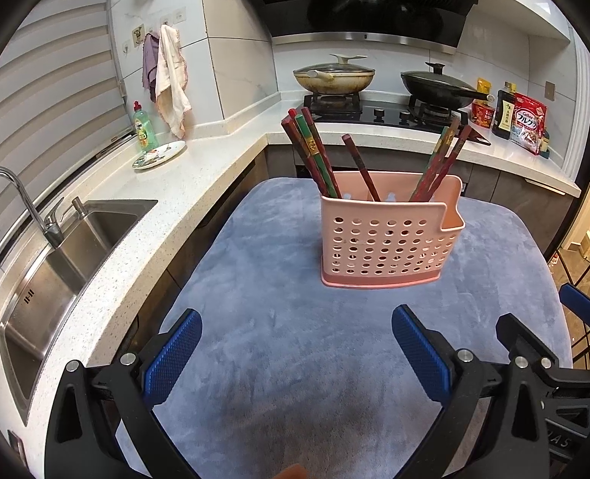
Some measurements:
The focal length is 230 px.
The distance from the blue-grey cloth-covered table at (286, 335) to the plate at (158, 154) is 27.7 inches.
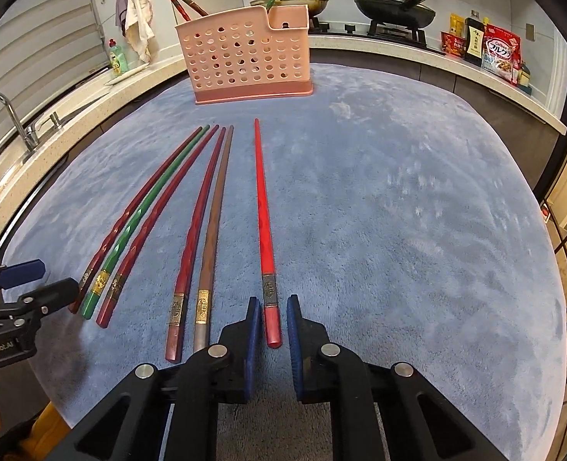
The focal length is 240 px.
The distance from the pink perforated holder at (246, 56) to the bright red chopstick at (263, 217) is 10.0 inches.
